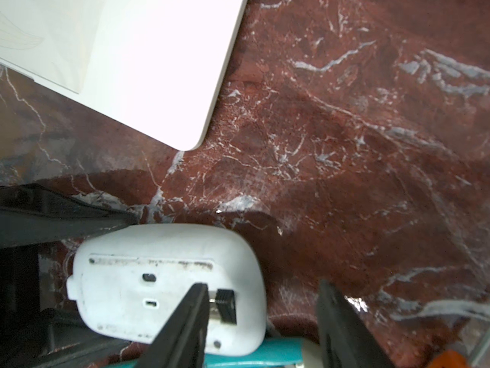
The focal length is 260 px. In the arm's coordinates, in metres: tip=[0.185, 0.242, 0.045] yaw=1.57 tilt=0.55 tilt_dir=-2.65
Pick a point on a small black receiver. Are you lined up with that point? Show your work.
Small black receiver: pixel (227, 305)
Spot straight below the gripper: (284, 257)
Error right in the image ≈ -0.019 m
Error up in the image ≈ -0.011 m
Image right, in the arm's axes = (cos(yaw), sin(yaw)) = (cos(1.57), sin(1.57)) = (0.001, 1.000)
Image up, in the arm's axes = (-sin(yaw), cos(yaw)) = (-1.000, 0.001)
Move = error right × image right + error up × image up = -0.019 × (0.001, 1.000) + (-0.011) × (-1.000, 0.001) = (0.011, -0.019) m
Target = tip + move = (0.185, 0.242) + (0.011, -0.019) = (0.196, 0.223) m
Length of the move = √(0.011² + (-0.019)²) = 0.022 m
Lined up (within 0.02 m)? 0.022 ≥ 0.02, so no
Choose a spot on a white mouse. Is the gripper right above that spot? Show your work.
White mouse: pixel (139, 281)
Spot straight below the gripper: (284, 257)
Error right in the image ≈ -0.066 m
Error up in the image ≈ -0.009 m
Image right, in the arm's axes = (cos(yaw), sin(yaw)) = (cos(1.57), sin(1.57)) = (0.001, 1.000)
Image up, in the arm's axes = (-sin(yaw), cos(yaw)) = (-1.000, 0.001)
Move = error right × image right + error up × image up = -0.066 × (0.001, 1.000) + (-0.009) × (-1.000, 0.001) = (0.009, -0.066) m
Target = tip + move = (0.185, 0.242) + (0.009, -0.066) = (0.194, 0.176) m
Length of the move = √(0.009² + (-0.066)²) = 0.067 m
Lined up (within 0.02 m)? 0.067 ≥ 0.02, so no
